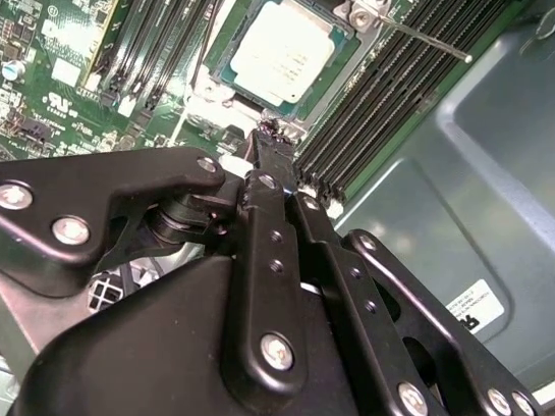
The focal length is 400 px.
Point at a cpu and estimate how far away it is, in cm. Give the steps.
Pixel: (289, 46)
Edges: (255, 95), (310, 12)
Size in pixels = √((310 − 255)² + (95 − 12)²) = 100 px
Real size ≈ 4.9 cm
Depth = focal length × real size ÷ size in pixels = 400 × 4.9 ÷ 100 = 19.6 cm
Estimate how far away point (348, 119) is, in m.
0.229
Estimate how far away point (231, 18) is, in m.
0.201
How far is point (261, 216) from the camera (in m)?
0.100
